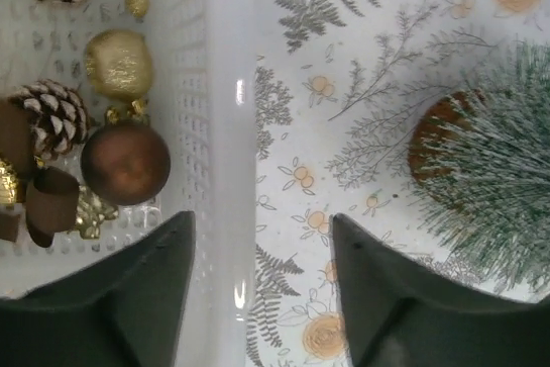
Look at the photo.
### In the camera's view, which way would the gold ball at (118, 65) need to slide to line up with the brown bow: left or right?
Left.

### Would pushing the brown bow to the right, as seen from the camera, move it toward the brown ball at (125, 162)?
Yes.

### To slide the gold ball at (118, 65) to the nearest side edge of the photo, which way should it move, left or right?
Left.

